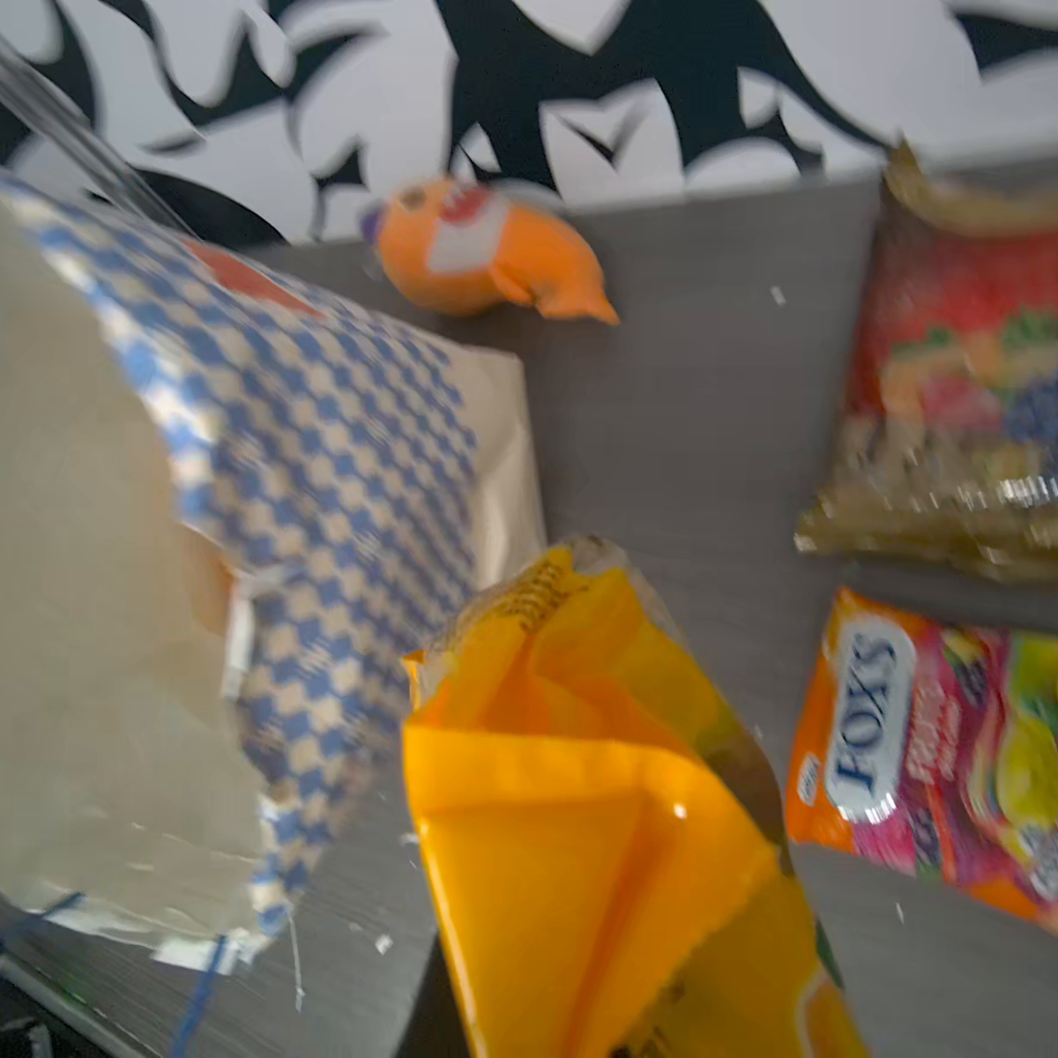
Which way should I push the orange plush toy to get it closer to the yellow-orange plastic packet @ (626, 920): right or left, from the camera's view?
Right
If the yellow-orange plastic packet @ (626, 920) and the orange plush toy were towed in a line straight toward the camera, would the orange plush toy be in front?
No
With only the camera's flash as light, would the orange plush toy receive less flash light than the yellow-orange plastic packet @ (626, 920)?
Yes
If the yellow-orange plastic packet @ (626, 920) were mistakenly moved to exactly where the orange plush toy is, would it shift to the left or right?
Left
